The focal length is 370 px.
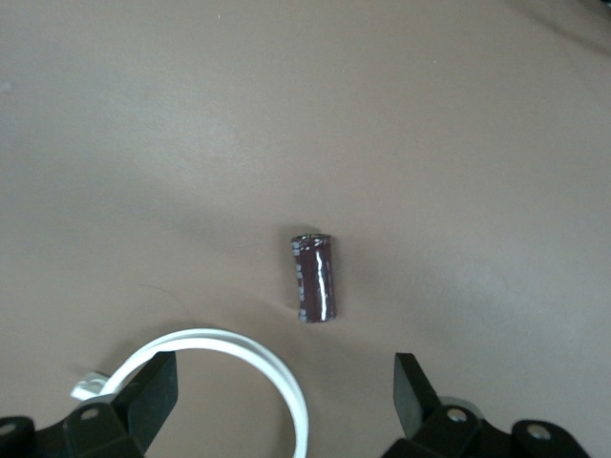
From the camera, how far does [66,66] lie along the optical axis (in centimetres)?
27.2

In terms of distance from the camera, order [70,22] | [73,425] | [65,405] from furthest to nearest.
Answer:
[65,405] → [70,22] → [73,425]

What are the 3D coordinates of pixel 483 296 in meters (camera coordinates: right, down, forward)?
(0.140, 0.050, 0.294)

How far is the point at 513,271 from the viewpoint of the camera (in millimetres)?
293

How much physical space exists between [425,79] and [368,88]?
44 millimetres

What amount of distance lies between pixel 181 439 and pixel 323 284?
0.579ft

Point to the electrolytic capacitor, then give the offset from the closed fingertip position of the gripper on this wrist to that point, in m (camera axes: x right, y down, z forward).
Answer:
[314, 277], offset (0.015, -0.031, 0.100)

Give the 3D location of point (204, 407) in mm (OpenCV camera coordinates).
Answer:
(-84, 141, 297)

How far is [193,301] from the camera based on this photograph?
0.289 m

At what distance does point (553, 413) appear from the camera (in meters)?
0.304

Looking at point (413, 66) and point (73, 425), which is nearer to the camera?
point (73, 425)

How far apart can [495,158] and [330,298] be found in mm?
167

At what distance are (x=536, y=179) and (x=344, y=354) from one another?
0.670ft

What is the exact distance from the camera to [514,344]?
0.298 metres

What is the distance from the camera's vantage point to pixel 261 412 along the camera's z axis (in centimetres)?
29.8

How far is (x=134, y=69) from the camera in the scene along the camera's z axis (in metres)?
0.273

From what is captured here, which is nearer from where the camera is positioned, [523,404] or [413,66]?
[413,66]

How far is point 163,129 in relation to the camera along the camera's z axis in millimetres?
278
